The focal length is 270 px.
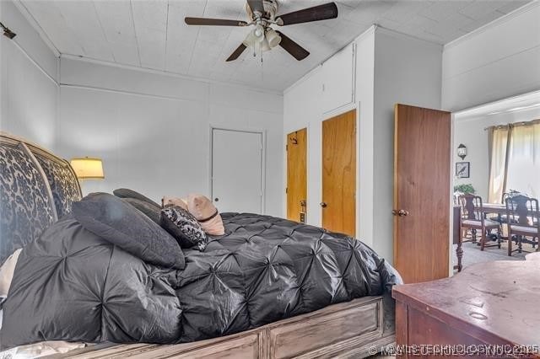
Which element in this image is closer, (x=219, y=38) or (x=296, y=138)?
(x=219, y=38)

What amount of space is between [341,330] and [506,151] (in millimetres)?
6052

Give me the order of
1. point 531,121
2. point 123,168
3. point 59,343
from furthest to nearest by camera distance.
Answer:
1. point 531,121
2. point 123,168
3. point 59,343

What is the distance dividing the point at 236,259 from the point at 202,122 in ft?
9.80

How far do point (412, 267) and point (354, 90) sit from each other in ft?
6.37

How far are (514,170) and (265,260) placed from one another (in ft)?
20.9

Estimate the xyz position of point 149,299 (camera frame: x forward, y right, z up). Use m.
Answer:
(1.06, -0.48, -0.48)

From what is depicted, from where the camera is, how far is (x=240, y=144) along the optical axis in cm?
421

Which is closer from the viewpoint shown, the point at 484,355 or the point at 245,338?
the point at 484,355

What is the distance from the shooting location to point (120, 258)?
1.10m

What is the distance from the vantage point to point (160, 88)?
372 cm

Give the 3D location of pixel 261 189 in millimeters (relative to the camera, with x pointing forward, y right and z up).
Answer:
(4367, -132, -160)

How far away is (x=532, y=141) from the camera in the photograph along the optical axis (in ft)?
16.7

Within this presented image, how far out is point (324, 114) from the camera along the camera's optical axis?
11.5 ft

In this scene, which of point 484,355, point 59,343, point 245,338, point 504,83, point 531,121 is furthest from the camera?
point 531,121

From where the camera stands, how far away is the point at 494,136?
5.63 metres

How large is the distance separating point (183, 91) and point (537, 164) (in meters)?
6.49

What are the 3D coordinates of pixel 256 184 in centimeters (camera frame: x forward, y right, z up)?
(433, -23, -8)

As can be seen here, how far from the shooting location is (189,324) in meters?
1.15

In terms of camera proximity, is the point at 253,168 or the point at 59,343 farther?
the point at 253,168

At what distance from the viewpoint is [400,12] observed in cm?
244

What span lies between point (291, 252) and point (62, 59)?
366 cm

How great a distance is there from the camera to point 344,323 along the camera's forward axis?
158 cm
